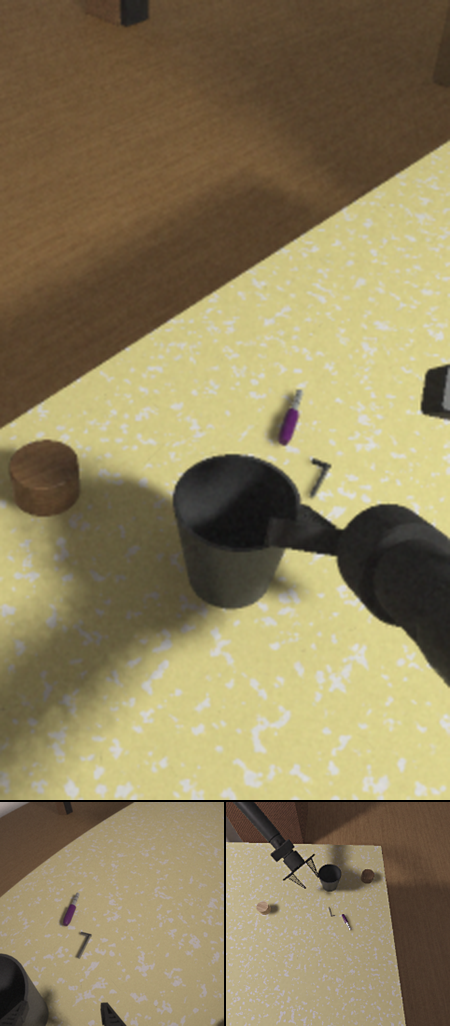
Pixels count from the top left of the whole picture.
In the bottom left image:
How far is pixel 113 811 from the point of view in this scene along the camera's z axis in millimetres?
2500

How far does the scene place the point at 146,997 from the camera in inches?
7.58

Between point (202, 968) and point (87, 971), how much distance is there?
14.1 centimetres

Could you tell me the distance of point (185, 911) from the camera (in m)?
0.266

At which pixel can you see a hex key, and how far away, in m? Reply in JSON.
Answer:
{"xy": [85, 944], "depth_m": 0.242}

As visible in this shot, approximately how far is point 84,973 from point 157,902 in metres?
0.150

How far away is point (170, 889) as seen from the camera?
0.982ft

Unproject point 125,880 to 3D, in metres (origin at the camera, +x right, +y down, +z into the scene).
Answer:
(0.024, -0.057, 0.324)

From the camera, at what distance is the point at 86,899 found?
302 mm

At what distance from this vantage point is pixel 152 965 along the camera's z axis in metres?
0.218

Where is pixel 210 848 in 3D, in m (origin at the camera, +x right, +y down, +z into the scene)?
(0.226, -0.142, 0.374)

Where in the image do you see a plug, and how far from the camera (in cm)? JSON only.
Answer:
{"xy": [70, 911], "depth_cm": 27.3}

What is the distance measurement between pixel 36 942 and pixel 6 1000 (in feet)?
0.314

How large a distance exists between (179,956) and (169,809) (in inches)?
20.71

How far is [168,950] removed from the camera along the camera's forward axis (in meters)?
0.229

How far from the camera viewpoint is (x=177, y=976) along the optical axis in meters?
0.205
